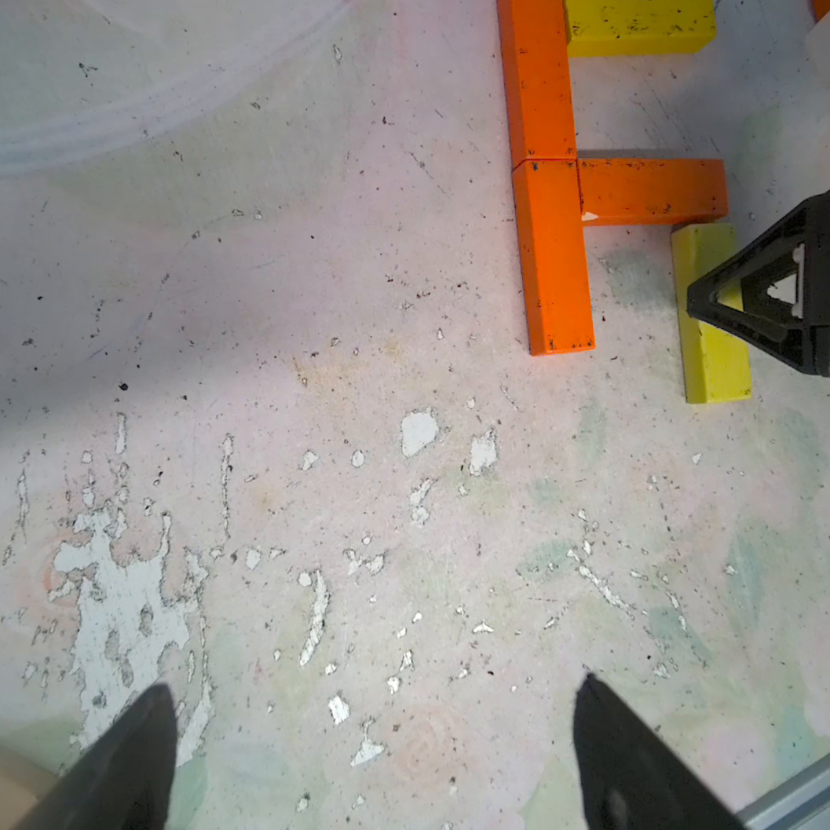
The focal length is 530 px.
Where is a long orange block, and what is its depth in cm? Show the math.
Pixel: (629, 190)
Edges: (652, 160), (654, 224)
Size in the image = √((654 − 652)² + (224 − 160)²) = 64 px
Physical size ≈ 3.1 cm
Depth = focal length × physical size / size in the image = 530 × 3.1 / 64 = 25.7 cm
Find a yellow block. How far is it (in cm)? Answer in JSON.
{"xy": [629, 16], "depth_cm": 27.0}
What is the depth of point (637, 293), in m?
0.28
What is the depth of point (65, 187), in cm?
22.2
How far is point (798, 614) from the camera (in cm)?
30.4
